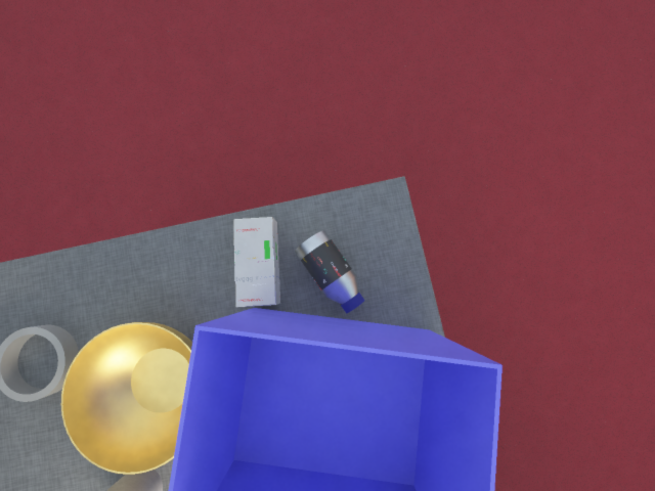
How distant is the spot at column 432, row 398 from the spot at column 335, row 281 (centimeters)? 18.0cm
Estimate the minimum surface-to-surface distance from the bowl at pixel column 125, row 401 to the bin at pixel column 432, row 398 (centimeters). 2.6cm
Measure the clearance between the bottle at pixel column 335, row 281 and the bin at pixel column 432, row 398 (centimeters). 1.0cm
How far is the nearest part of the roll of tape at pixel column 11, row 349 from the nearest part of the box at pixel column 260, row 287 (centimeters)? 23.5cm
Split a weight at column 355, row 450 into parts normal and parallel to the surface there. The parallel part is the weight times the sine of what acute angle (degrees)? 0°
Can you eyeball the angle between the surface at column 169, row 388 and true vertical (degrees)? 90°
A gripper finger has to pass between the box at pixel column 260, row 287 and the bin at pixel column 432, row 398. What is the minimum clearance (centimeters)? 0.4cm
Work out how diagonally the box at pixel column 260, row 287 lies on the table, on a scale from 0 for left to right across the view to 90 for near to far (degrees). 87°
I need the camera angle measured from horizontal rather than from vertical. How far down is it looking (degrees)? 83°
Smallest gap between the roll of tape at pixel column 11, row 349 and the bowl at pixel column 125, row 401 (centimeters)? 4.3cm
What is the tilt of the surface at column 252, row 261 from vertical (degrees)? 90°
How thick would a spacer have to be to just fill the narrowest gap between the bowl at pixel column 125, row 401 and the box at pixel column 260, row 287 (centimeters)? 6.6cm
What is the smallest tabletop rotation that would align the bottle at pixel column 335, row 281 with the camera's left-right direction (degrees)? 55°
